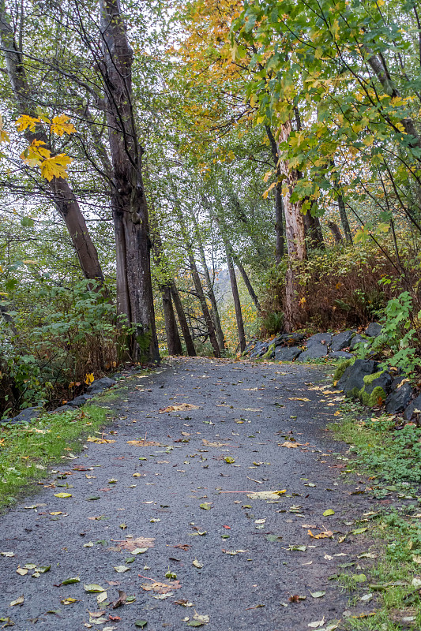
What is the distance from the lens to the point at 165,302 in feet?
54.7

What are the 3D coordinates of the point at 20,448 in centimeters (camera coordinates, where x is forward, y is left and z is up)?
(395, 172, -120)

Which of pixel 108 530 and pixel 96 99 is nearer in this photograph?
pixel 108 530

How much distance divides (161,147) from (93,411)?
8476mm

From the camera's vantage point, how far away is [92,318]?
6.89 m

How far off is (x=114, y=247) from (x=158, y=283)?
8.79 feet

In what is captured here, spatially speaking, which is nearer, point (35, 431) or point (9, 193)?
point (35, 431)

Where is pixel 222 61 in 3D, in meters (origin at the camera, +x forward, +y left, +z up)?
(10.85, -0.29, 6.33)

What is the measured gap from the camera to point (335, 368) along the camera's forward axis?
793cm

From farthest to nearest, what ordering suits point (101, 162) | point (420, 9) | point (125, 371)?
1. point (101, 162)
2. point (125, 371)
3. point (420, 9)

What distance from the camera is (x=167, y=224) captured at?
1633 cm

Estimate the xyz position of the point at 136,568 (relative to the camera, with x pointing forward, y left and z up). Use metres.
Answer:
(2.27, 0.39, -1.32)

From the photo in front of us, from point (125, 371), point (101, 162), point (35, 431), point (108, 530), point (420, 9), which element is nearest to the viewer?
point (108, 530)

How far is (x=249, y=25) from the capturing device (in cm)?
279

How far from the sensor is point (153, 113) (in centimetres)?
918

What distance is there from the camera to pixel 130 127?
28.3ft

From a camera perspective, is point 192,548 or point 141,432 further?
point 141,432

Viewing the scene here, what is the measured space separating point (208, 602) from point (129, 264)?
7272 mm

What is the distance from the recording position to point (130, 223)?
8.70m

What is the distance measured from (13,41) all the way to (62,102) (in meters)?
1.31

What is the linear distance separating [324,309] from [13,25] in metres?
8.68

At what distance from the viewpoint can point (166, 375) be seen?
794 cm

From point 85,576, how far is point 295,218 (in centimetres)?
1086
